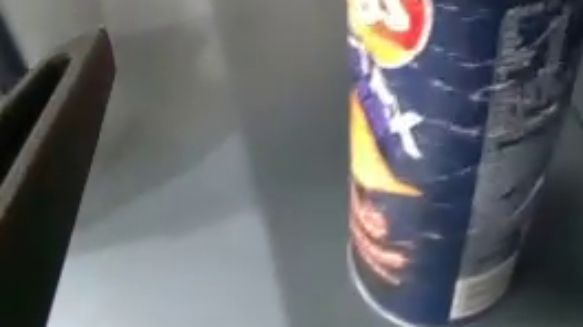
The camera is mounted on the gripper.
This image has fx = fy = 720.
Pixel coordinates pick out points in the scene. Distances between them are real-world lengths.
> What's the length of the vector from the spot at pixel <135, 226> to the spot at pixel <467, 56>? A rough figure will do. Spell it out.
twenty-one centimetres
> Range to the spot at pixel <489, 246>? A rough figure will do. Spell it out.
twenty-five centimetres
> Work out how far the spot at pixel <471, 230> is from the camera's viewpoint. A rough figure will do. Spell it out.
twenty-four centimetres
